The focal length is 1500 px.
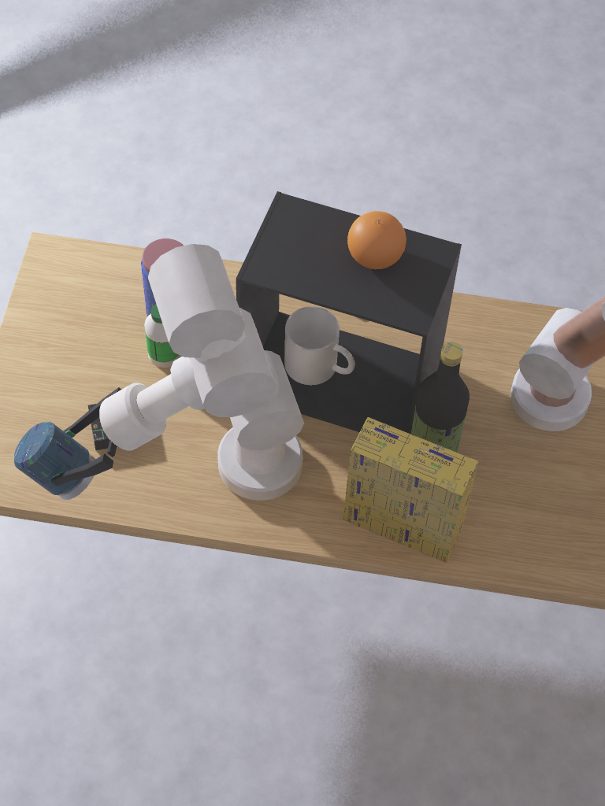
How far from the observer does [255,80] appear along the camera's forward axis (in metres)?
3.712

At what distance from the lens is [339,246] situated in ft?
7.157

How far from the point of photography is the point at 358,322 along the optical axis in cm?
248.9

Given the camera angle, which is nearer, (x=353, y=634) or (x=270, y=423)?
(x=270, y=423)

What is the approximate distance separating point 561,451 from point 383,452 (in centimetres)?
38.8

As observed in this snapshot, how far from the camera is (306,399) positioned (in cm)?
239.8

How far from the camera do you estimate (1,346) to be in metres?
2.446

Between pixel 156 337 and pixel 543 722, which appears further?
pixel 543 722

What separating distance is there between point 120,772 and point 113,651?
0.793 ft

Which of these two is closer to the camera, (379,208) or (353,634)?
(353,634)

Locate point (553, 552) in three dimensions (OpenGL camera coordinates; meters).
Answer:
(0.380, -0.226, -2.269)

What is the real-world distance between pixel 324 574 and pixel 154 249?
2.950 ft

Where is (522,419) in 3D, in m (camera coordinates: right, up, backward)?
(0.351, -0.026, -2.389)

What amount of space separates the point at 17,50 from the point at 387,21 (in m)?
0.941

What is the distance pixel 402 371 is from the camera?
2431 mm

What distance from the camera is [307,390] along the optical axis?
2.408 m

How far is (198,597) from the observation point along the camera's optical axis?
9.709 ft

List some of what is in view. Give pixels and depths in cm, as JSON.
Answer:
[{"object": "bottle", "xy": [443, 401], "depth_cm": 216.0}, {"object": "box", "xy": [408, 489], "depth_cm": 212.7}]
